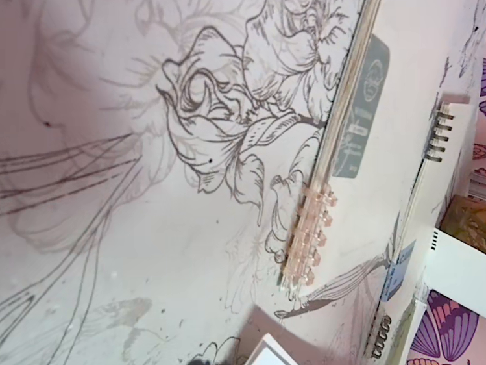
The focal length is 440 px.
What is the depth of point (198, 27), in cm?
12.2
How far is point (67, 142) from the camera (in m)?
0.10
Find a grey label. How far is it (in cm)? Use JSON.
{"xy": [374, 73], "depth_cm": 21.9}
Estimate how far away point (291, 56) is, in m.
0.17
